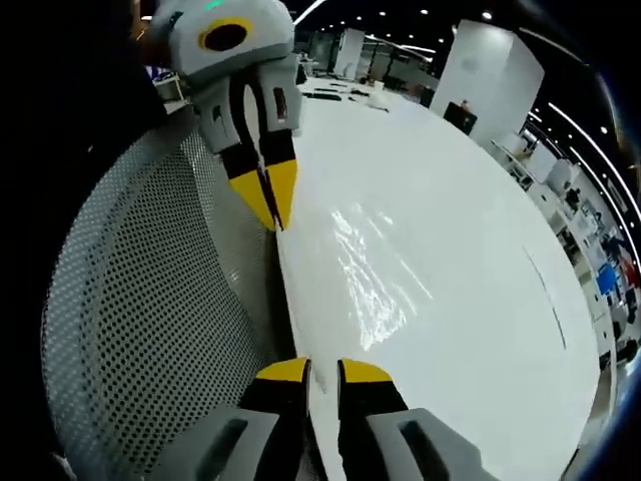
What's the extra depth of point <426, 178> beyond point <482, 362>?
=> 218 millimetres.
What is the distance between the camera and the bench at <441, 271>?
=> 258 millimetres.
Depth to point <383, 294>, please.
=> 225 millimetres.
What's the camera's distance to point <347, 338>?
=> 191 millimetres.
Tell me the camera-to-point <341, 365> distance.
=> 100 millimetres.
